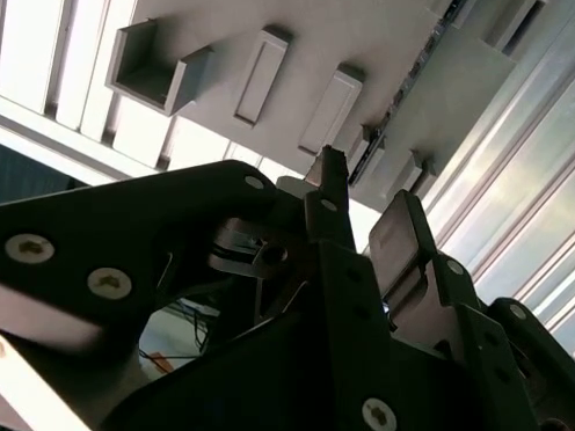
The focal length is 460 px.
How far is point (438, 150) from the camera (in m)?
0.29
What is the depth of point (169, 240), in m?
0.09
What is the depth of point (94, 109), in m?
0.30
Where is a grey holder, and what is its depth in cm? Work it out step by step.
Location: (165, 88)
Endpoints: (114, 46), (199, 85)
Span in pixels = √((199 − 114)² + (85 − 46)²) = 94 px
Physical span ≈ 5.0 cm
Distance from the camera = focal length × physical span / span in pixels = 460 × 5.0 / 94 = 24.5 cm
